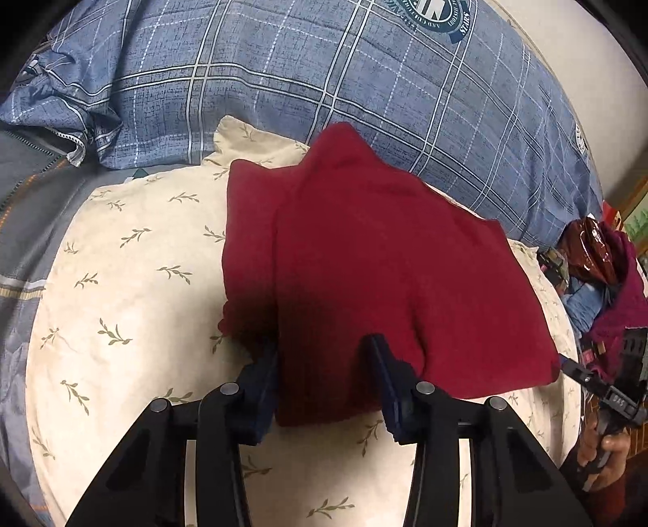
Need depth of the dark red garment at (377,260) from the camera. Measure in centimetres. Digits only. 15.2
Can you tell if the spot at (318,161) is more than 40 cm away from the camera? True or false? false
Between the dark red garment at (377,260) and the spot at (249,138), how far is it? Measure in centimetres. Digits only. 18.9
